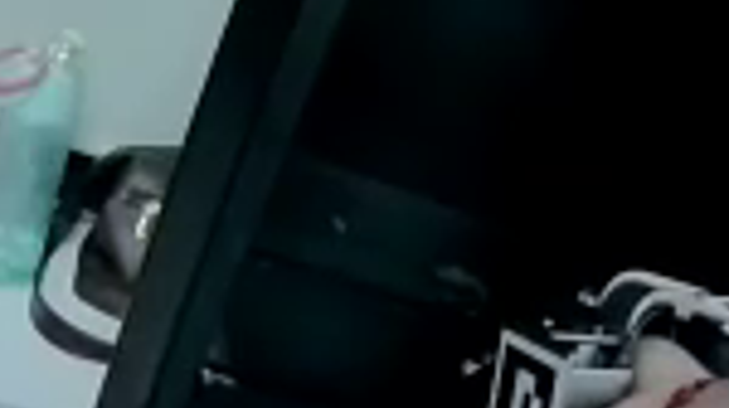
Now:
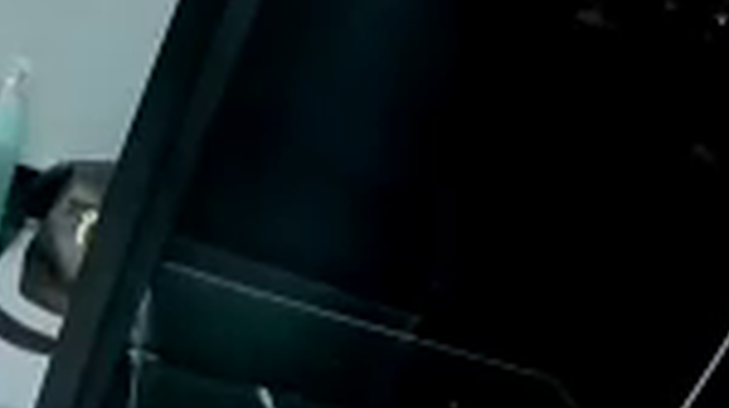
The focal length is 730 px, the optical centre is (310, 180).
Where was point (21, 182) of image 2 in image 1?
[75, 170]
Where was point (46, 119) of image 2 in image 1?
[101, 99]
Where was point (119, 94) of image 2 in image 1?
[182, 73]
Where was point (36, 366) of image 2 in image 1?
[92, 374]
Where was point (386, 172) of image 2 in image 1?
[495, 153]
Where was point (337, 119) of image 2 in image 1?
[439, 90]
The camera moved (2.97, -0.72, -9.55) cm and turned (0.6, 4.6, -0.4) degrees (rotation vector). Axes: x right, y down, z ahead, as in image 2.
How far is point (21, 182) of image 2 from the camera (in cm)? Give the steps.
Match in image 1: (75, 170)
Lens distortion: too large to triangulate
Estimated depth ≈ 91.7 cm
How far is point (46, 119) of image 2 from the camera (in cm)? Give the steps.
Match in image 1: (101, 99)
Lens distortion: too large to triangulate
Estimated depth ≈ 89.5 cm
